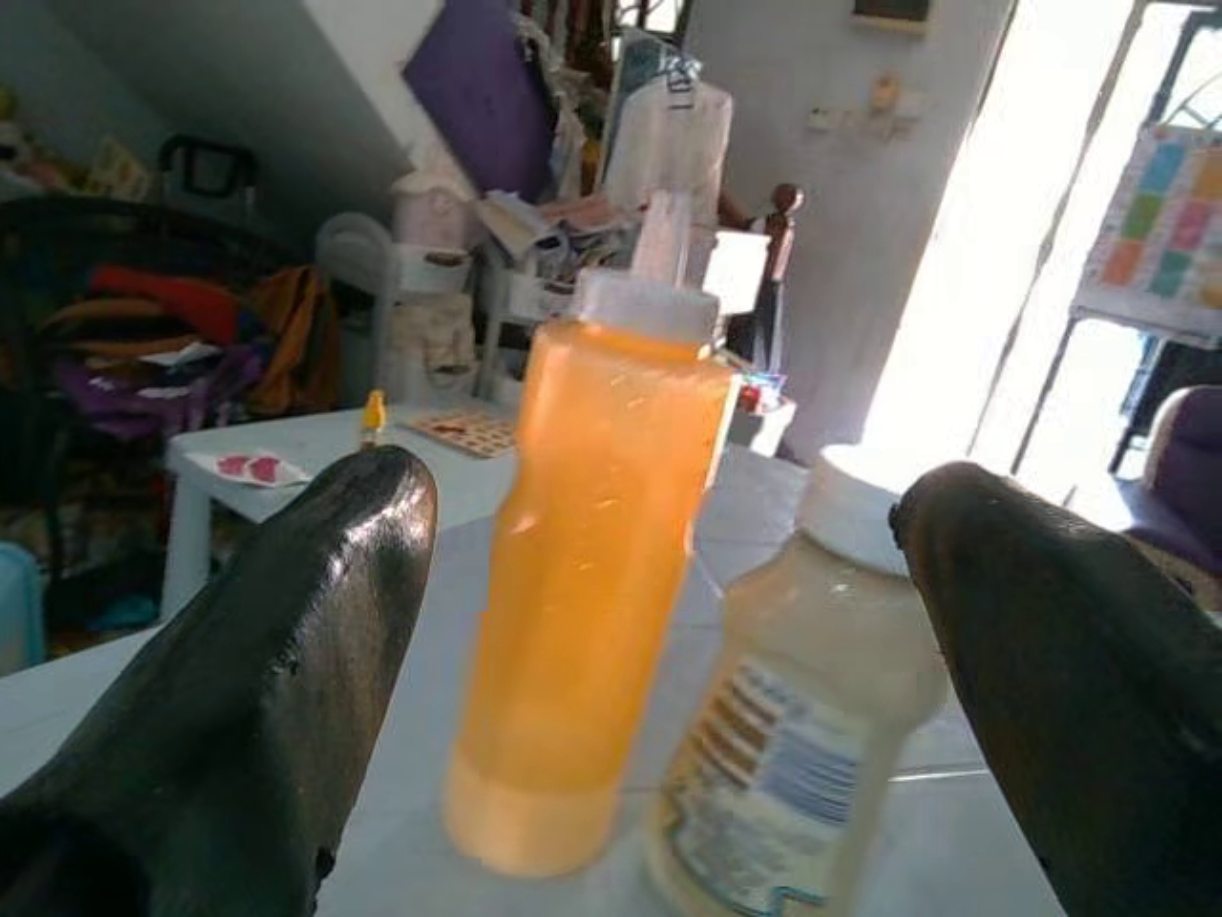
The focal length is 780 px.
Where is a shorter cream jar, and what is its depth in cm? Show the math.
Pixel: (802, 726)
Edges: (717, 662), (914, 728)
Size in the image = √((914 − 717)² + (728 − 662)²) = 208 px
True size ≈ 5.3 cm
Depth = focal length × true size ÷ size in the image = 780 × 5.3 ÷ 208 = 19.9 cm
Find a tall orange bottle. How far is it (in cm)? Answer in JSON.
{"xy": [583, 595], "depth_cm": 20.1}
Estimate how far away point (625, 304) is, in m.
0.199
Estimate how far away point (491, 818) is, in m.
0.215
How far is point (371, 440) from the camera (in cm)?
107.7
